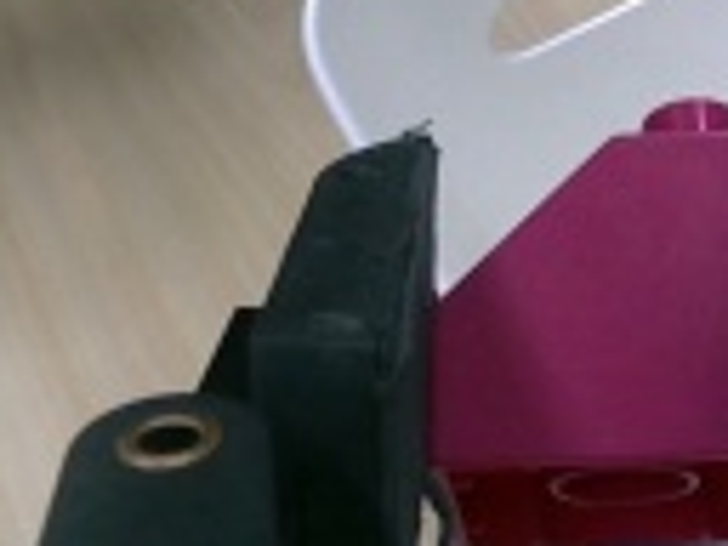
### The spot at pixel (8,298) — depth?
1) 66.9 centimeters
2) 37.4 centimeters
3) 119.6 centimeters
2

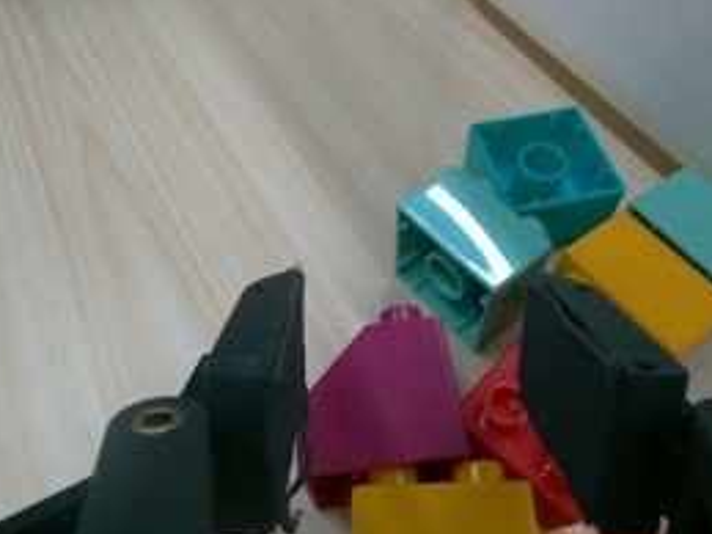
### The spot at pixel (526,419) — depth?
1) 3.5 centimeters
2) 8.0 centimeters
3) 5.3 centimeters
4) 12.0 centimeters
4

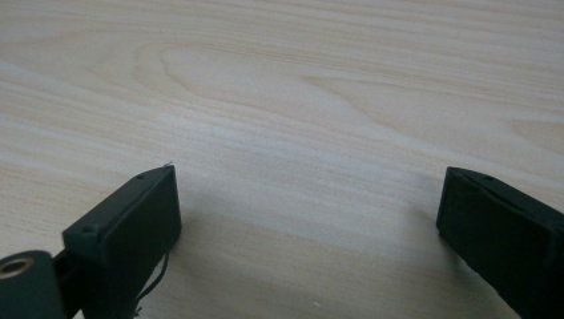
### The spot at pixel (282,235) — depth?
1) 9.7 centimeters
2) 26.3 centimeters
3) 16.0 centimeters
1

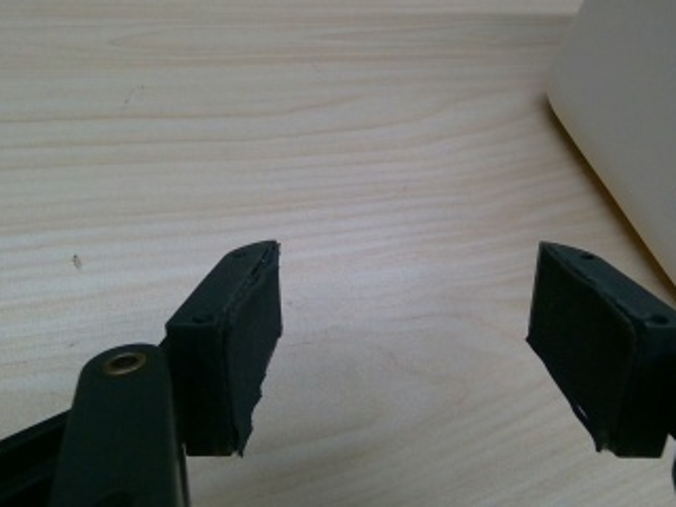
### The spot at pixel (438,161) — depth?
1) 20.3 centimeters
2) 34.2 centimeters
1

